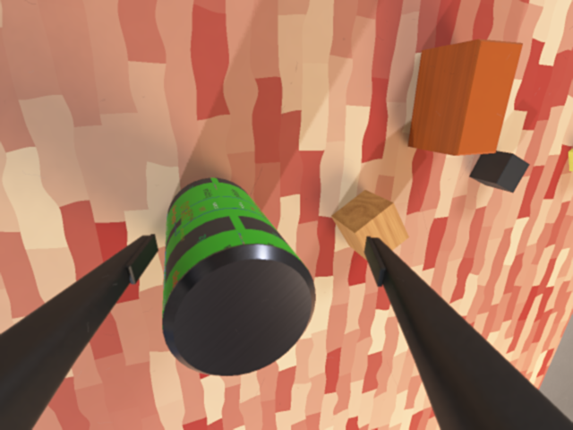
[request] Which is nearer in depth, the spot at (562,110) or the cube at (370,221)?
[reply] the cube at (370,221)
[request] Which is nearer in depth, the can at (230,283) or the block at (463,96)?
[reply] the can
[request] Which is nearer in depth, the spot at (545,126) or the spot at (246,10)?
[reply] the spot at (246,10)
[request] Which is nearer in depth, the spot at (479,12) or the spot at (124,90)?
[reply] the spot at (124,90)
